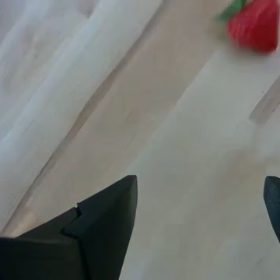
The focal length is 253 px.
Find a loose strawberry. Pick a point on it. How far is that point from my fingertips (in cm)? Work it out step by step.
Where the fingertips would meet: pixel (202, 186), depth ≈ 11.0 cm
Loose strawberry: pixel (256, 22), depth ≈ 14.4 cm
Ahead = object depth - fingertip depth = 14.4 - 11.0 = 3.4 cm
Right of the fingertips ≈ 3.5 cm
Down from the fingertips ≈ -8.8 cm
Distance = √(ahead² + right² + down²) = √(3.4² + 3.5² + (-8.8)²) = 10.1 cm
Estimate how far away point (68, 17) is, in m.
0.180
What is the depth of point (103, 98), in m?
0.178
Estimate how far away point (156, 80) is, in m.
0.175
